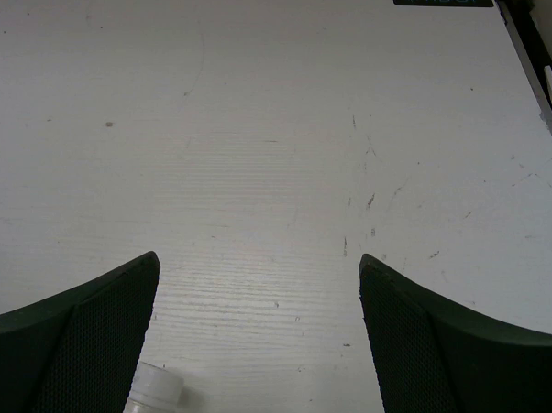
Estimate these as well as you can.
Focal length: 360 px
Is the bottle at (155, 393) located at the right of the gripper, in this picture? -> No
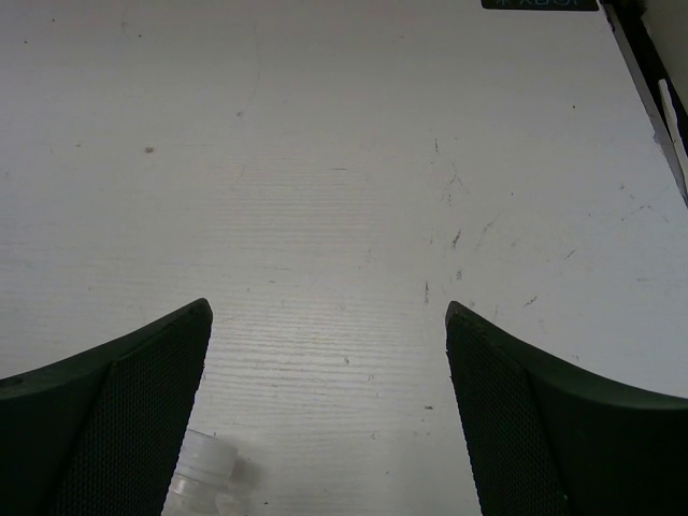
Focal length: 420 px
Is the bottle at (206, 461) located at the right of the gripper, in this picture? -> No
